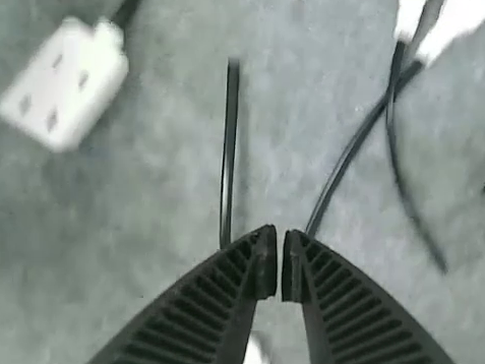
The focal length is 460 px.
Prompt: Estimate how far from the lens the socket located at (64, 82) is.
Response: 20.2 centimetres

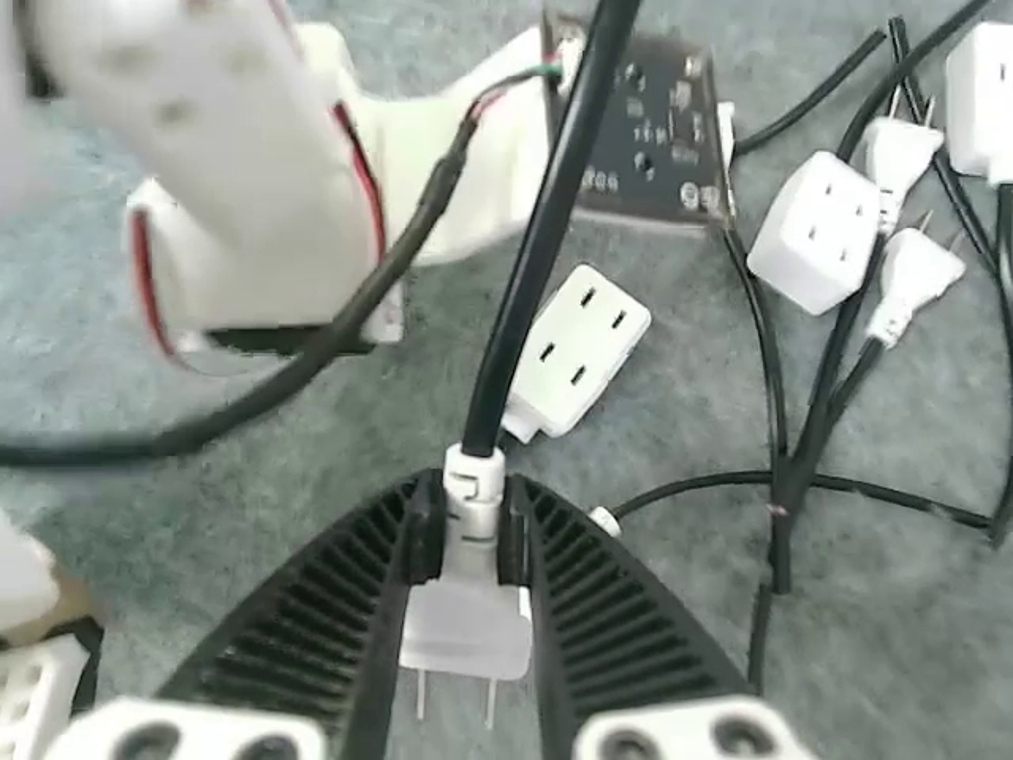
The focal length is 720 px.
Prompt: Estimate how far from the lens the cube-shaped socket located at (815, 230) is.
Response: 22.6 centimetres

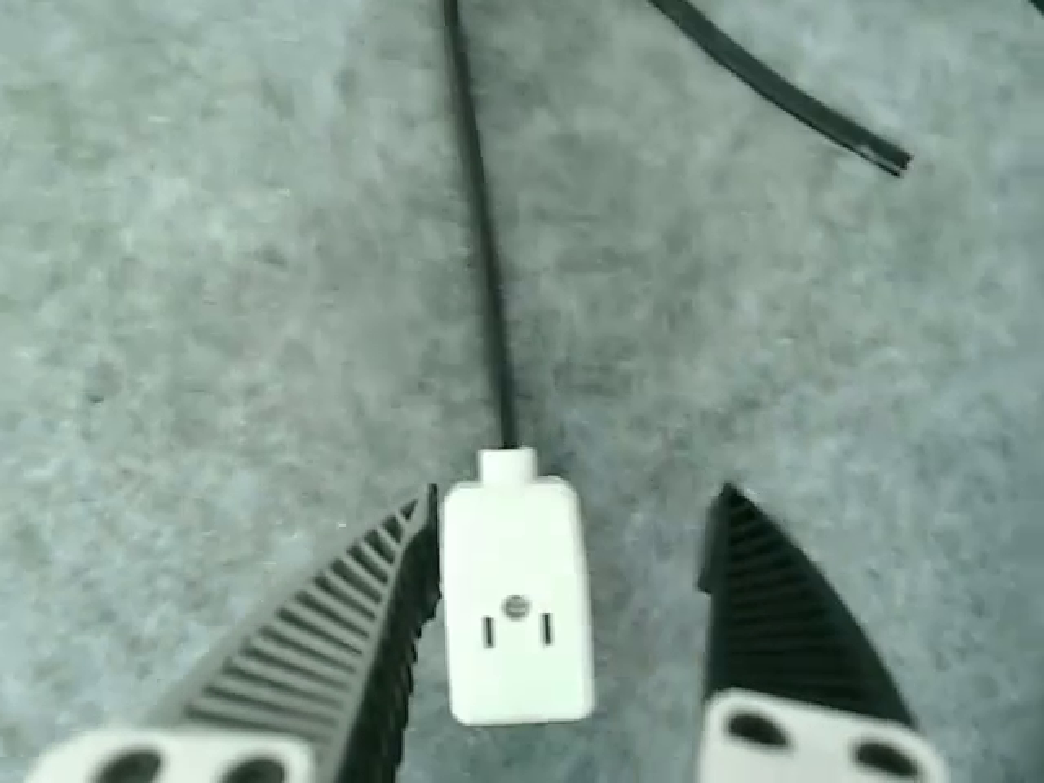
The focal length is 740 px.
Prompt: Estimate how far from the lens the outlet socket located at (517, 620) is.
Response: 12.1 centimetres

